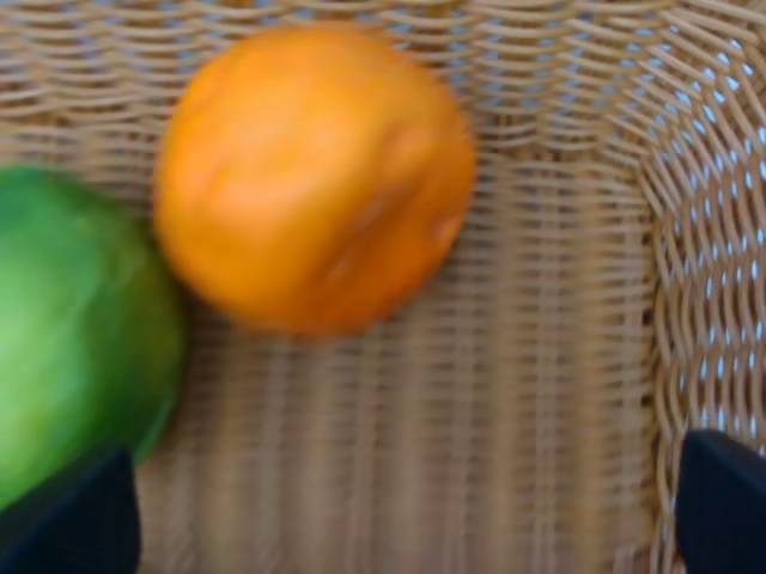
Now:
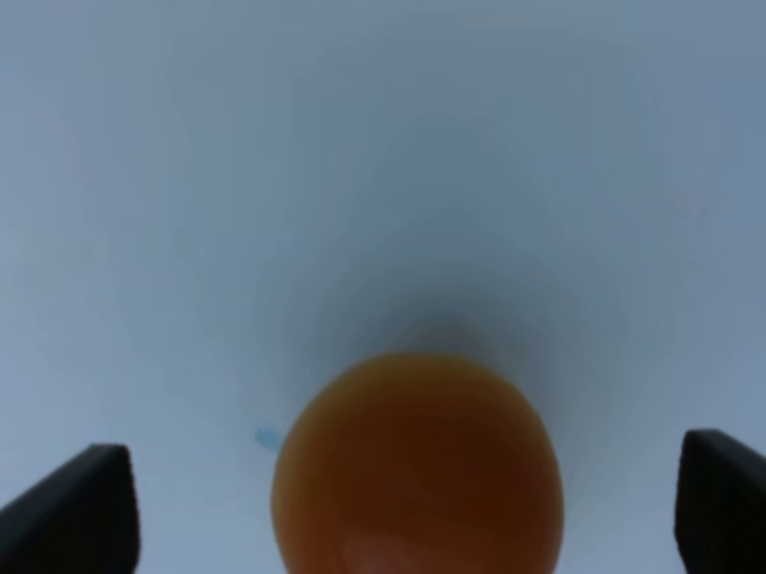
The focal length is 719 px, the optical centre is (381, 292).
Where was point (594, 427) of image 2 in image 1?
out of view
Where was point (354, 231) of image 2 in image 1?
out of view
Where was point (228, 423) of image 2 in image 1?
out of view
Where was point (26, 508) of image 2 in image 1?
on the gripper
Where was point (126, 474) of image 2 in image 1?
on the gripper
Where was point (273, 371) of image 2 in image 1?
out of view
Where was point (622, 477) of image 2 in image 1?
out of view
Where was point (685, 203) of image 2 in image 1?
out of view
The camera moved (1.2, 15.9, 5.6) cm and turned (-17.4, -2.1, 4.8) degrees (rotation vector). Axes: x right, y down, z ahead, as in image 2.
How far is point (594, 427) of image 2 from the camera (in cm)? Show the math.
Same point in image 1: out of view, so can't triangulate
Depth ≈ 19.4 cm
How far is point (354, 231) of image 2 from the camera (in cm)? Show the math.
Same point in image 1: out of view, so can't triangulate
Depth ≈ 18.9 cm
